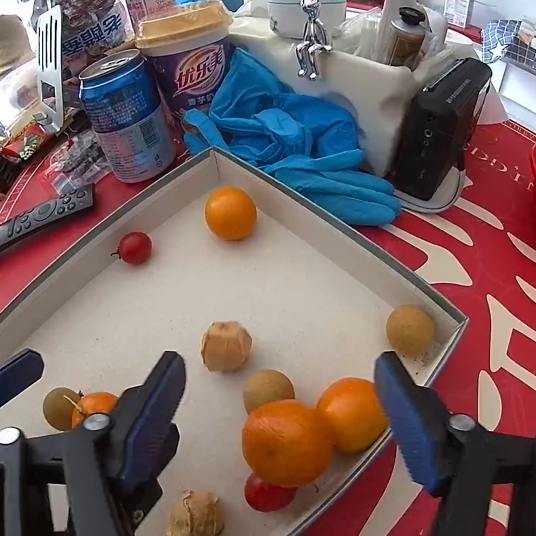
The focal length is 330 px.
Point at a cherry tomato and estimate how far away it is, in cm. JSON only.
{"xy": [268, 492], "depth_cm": 12.0}
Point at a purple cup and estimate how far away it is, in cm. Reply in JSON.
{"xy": [191, 61], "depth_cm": 21.1}
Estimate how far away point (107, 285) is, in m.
0.208
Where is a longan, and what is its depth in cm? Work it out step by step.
Position in the image: (268, 389)
Opposite edges: (242, 396), (290, 380)
Size in the image = sqrt((290 - 242)^2 + (396 - 380)^2) = 51 px
True size: about 2.4 cm
Distance from the camera = focal length * true size / size in the image = 330 * 2.4 / 51 = 15.5 cm
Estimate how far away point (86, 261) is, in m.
0.200
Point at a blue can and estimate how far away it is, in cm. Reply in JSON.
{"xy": [127, 118], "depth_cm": 21.7}
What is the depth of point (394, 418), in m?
0.085
